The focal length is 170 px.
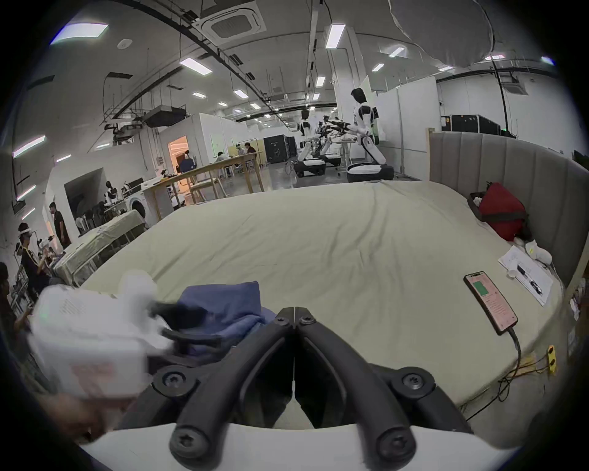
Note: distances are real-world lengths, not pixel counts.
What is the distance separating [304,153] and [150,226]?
3.369 metres

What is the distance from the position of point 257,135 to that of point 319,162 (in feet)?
17.293

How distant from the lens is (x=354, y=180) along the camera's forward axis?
2.368 m

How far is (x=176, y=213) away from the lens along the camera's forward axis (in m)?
1.135

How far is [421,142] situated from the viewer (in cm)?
206.8

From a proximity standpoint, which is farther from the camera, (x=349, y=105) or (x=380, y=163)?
(x=349, y=105)

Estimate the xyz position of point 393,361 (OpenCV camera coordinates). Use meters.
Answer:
(0.138, 0.177, 0.177)

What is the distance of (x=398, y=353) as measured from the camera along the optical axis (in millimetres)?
185

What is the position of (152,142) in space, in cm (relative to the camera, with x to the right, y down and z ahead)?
(-612.8, -404.1, 514.7)

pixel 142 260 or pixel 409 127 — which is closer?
pixel 142 260

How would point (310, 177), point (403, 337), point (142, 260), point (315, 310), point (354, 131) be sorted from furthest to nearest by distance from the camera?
point (310, 177) > point (354, 131) > point (142, 260) > point (315, 310) > point (403, 337)

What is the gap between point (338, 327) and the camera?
24.9 centimetres

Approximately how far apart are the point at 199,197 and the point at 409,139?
4256 mm

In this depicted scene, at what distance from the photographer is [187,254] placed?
1.739ft

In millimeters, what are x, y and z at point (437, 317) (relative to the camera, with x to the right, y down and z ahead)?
(247, 141, 212)

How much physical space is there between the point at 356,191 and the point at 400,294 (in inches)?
27.88

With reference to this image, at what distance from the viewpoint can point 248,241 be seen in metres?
0.547

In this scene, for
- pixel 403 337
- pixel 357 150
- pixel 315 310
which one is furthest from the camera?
pixel 357 150

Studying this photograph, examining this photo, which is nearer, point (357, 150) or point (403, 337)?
point (403, 337)

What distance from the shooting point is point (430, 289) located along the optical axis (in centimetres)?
26.7

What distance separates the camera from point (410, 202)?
2.137 ft

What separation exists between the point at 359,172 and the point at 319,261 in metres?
2.271

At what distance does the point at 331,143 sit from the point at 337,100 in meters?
1.958
